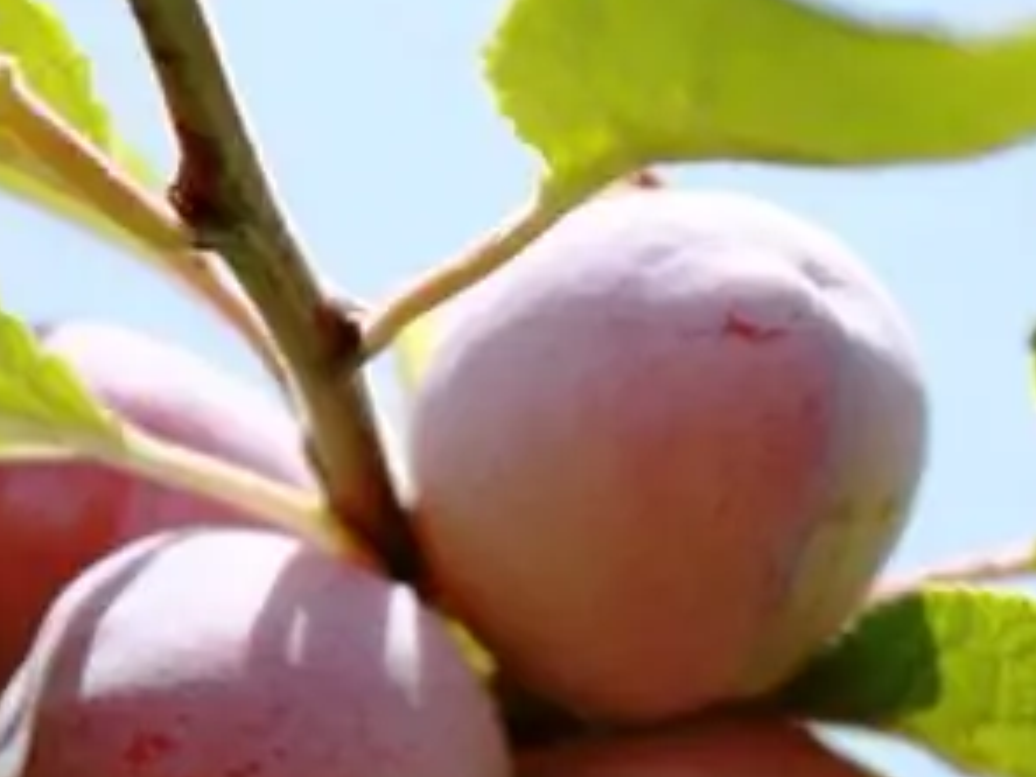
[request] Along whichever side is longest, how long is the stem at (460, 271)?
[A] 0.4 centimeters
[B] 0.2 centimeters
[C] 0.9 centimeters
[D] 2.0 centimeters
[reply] D
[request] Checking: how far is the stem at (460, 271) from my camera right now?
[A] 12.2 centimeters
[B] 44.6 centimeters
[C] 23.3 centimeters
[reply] B
